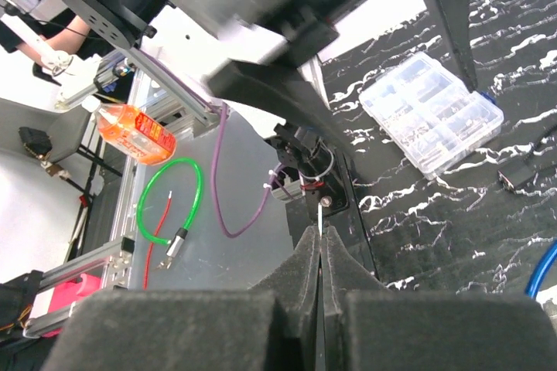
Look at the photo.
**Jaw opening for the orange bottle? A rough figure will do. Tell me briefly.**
Something like 4 inches.

